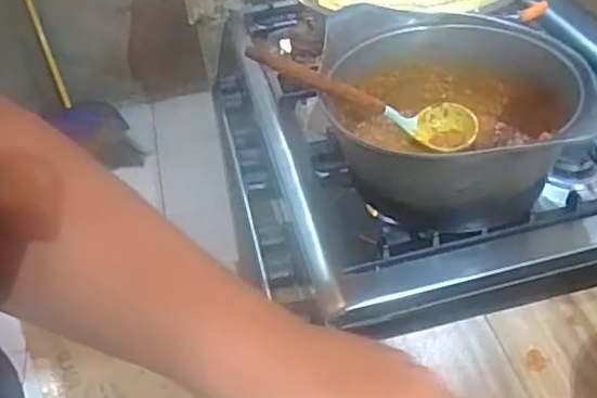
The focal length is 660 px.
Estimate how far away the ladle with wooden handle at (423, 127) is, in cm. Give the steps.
Endpoints: (247, 56), (478, 126)
Physical span ~ 28.5 cm
Span in pixels = sqrt((478 - 247)**2 + (126 - 56)**2) = 241 px
Depth = focal length * physical span / span in pixels = 660 * 28.5 / 241 = 78.0 cm
